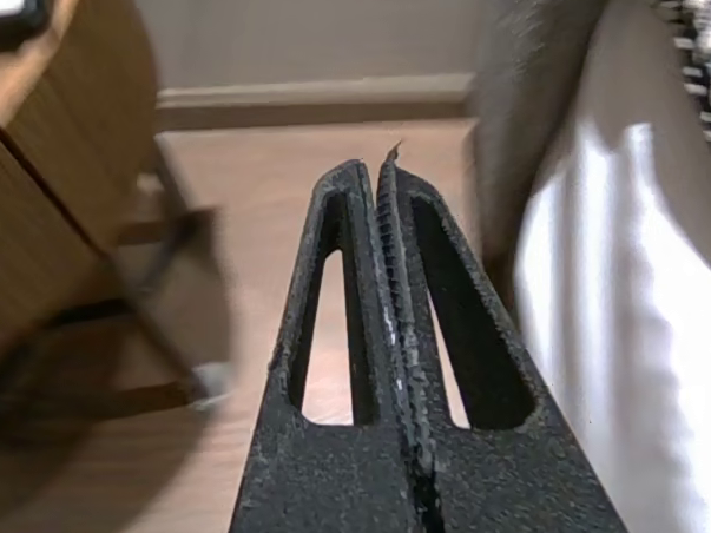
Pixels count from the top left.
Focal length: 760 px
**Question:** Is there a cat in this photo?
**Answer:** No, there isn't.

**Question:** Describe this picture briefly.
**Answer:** A closed black gripper points out over a light brown floor, with wooden furniture on the left and grey and white fabric on the right.

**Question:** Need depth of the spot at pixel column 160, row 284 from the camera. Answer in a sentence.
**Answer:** That's 0.976 meters.

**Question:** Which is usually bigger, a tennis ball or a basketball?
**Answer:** A basketball is bigger than a tennis ball.

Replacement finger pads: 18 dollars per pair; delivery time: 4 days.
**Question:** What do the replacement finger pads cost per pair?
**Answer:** The replacement finger pads cost 18 dollars per pair.

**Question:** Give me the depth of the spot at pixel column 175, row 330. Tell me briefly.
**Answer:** Around 0.934 meters.

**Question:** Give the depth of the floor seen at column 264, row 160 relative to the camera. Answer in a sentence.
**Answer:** I'd estimate 1.050 meters.

